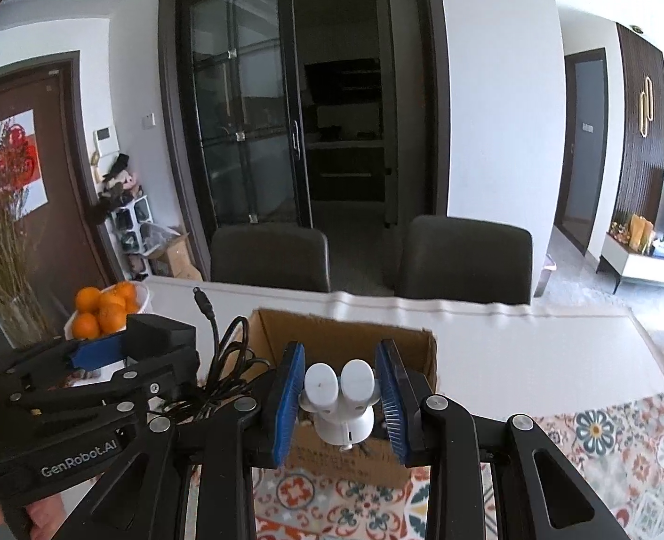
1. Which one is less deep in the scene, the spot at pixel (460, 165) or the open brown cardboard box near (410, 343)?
open brown cardboard box near (410, 343)
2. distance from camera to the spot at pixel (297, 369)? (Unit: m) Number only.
0.101
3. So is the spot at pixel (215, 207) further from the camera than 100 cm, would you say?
Yes
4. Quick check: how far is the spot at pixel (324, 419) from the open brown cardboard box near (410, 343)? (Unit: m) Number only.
0.251
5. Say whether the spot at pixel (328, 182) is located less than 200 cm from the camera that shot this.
No
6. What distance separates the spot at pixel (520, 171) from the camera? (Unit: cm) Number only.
110.3
